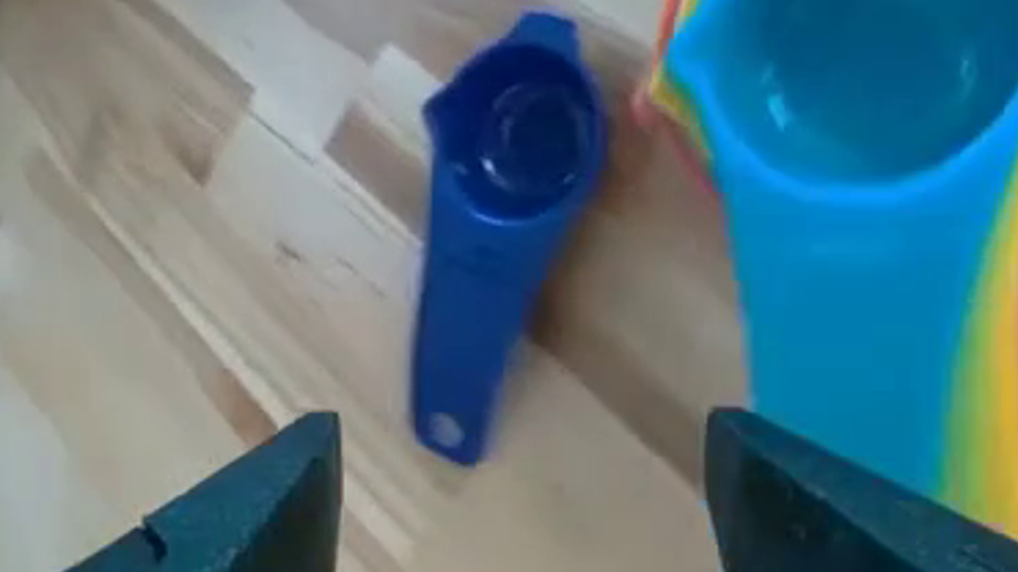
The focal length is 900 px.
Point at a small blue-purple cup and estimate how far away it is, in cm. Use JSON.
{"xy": [499, 210], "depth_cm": 25.7}
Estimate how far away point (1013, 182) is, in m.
0.15
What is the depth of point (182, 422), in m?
0.34
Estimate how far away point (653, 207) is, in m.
0.25
